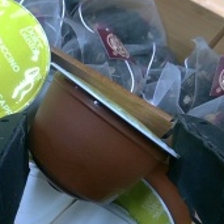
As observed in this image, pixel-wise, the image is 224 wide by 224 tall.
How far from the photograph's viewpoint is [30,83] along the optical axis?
10.5 centimetres

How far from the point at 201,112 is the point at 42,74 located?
0.084 m

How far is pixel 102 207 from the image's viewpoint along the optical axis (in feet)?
0.378

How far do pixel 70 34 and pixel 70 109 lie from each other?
69mm

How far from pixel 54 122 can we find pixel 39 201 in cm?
4.6

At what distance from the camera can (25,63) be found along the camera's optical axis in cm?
10.6

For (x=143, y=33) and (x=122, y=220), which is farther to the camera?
(x=143, y=33)

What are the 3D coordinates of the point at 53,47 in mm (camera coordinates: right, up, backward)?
(-25, 27, -120)

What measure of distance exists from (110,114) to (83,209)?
55 millimetres

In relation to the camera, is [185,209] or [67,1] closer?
[185,209]

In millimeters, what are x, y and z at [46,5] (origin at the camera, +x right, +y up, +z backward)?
(-34, 55, -144)

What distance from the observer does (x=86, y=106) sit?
0.079m

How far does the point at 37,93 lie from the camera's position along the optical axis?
0.105 meters

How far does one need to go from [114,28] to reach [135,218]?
96 millimetres

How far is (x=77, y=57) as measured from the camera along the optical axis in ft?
0.433

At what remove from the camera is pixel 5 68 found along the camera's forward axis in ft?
0.339

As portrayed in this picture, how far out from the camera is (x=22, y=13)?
111mm

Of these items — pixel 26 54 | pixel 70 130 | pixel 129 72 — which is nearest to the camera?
pixel 70 130

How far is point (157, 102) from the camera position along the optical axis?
0.135 m

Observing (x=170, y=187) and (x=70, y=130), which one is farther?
(x=170, y=187)

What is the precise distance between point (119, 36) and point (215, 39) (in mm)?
51

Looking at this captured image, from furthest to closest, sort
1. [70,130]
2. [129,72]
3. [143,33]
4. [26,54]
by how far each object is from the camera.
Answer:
[143,33] > [129,72] > [26,54] > [70,130]

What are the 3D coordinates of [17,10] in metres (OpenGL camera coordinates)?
(-0.038, 0.040, -0.111)
